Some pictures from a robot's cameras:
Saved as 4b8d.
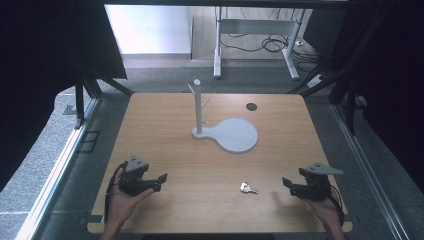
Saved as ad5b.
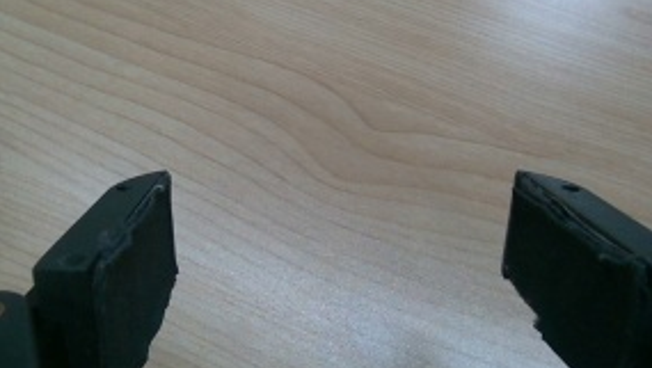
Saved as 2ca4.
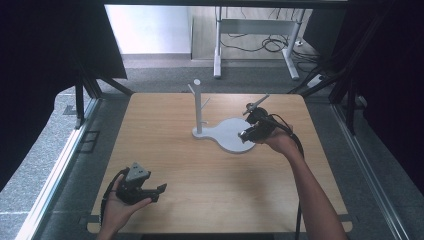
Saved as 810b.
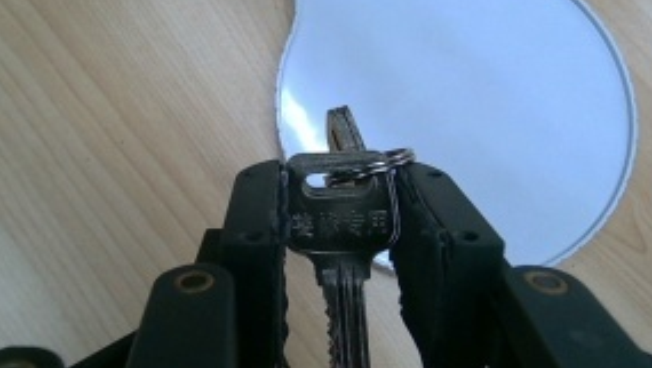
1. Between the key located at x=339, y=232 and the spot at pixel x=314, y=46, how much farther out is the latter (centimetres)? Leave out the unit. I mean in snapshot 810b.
14.9
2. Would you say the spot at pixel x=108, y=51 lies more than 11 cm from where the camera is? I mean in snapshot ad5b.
Yes
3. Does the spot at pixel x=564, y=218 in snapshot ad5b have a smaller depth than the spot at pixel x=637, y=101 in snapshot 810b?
Yes
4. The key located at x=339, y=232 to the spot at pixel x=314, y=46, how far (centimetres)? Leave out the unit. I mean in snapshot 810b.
16.7
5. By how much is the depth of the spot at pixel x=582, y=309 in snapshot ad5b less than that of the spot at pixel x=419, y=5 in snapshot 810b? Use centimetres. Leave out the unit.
16.7
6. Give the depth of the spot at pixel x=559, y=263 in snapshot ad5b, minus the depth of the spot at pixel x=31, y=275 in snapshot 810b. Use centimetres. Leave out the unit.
-13.6
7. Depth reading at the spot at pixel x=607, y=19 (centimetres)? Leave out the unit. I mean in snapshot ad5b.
21.7
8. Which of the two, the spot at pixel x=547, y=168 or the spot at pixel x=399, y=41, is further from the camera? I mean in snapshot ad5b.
spot at pixel x=399, y=41
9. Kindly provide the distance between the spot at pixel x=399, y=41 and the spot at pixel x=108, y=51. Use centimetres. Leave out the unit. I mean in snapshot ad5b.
12.2
